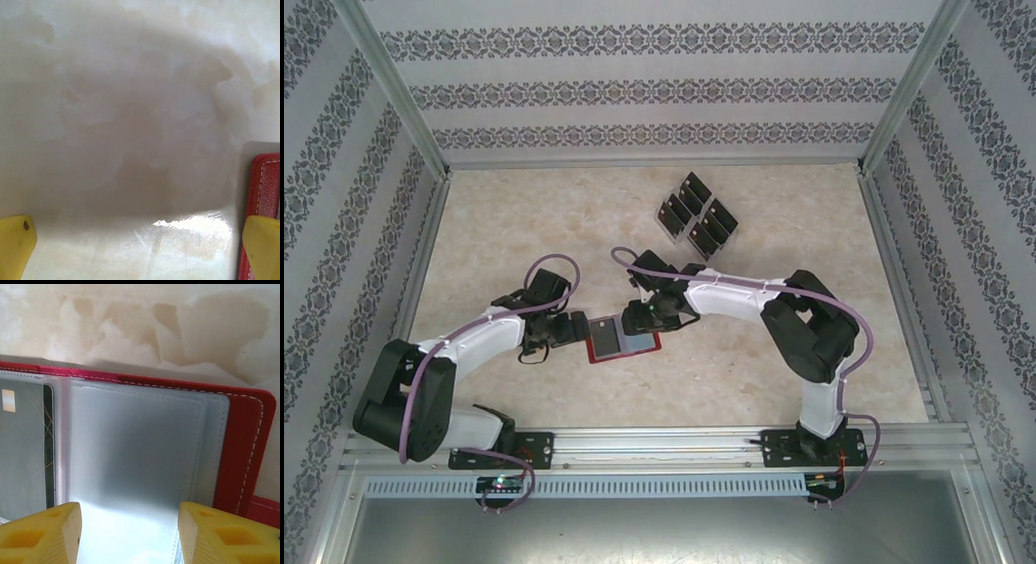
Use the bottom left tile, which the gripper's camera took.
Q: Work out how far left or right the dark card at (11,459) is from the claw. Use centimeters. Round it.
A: 7 to the left
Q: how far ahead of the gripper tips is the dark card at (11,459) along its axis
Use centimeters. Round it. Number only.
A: 4
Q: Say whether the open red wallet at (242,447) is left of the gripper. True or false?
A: false
